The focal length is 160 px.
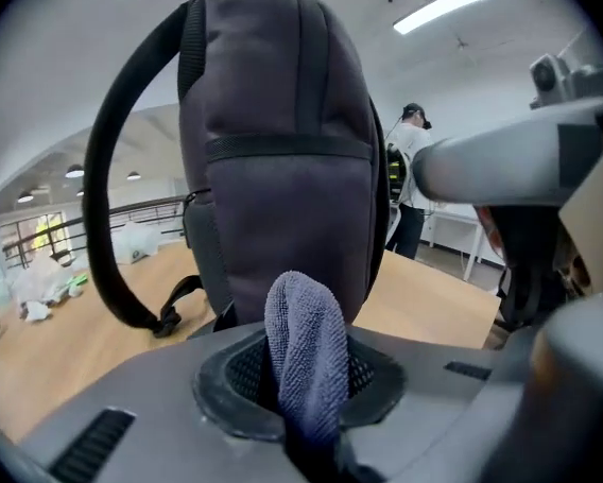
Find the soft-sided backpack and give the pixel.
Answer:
(272, 172)

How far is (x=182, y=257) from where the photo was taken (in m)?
0.396

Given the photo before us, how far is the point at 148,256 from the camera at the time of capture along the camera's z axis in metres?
0.389

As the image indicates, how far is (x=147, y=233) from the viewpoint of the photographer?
1.301 feet

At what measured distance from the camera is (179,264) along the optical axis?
0.353 meters

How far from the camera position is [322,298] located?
74 millimetres
